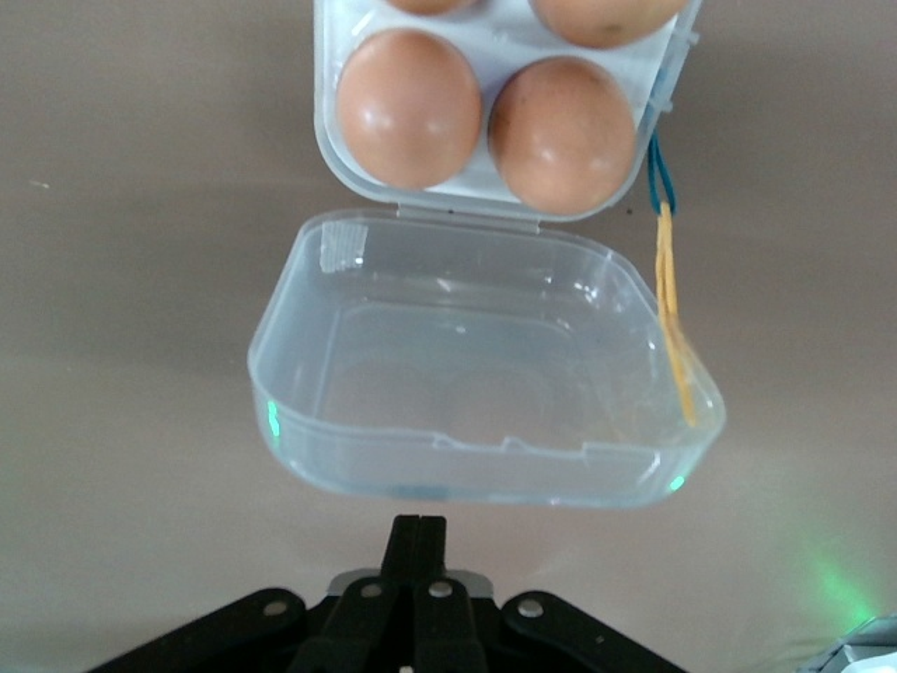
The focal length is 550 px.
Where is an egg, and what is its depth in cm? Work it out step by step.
Position in the image: (409, 104)
Edges: (337, 108), (481, 108)
Apparent size = 481 - 337 = 144 px
True size: about 4.2 cm
Distance from the camera = focal length * true size / apparent size = 550 * 4.2 / 144 = 16.0 cm
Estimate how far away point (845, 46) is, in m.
0.183
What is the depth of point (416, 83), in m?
0.151
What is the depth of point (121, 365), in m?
0.259
